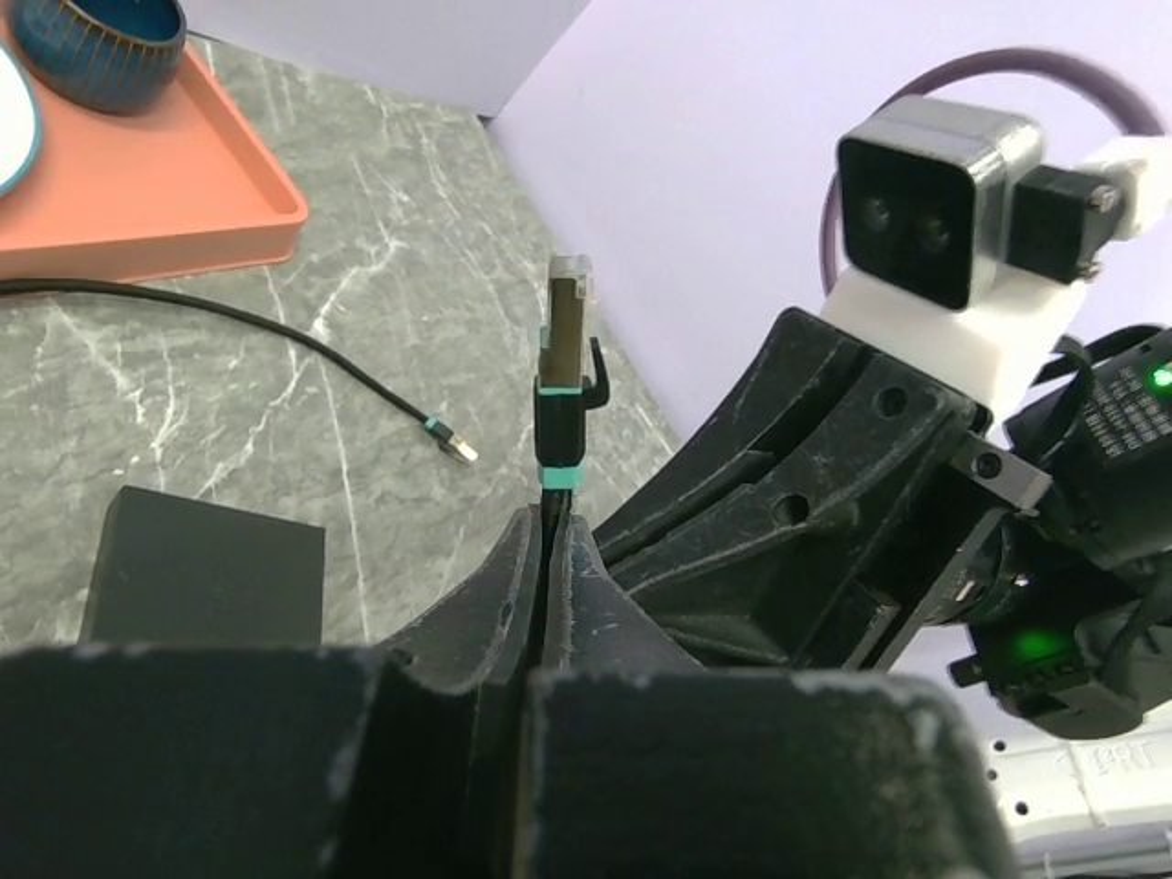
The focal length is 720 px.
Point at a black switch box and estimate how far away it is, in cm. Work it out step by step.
Position in the image: (189, 572)
Endpoints: (96, 564), (322, 576)
Span in the image = √((322 - 96)² + (576 - 564)²) = 226 px
Actual span ≈ 10.1 cm
Distance from the camera = focal length · actual span / span in the image = 720 · 10.1 / 226 = 32.2 cm
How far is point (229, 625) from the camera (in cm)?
32.9
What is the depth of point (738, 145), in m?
0.72
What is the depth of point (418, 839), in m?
0.05
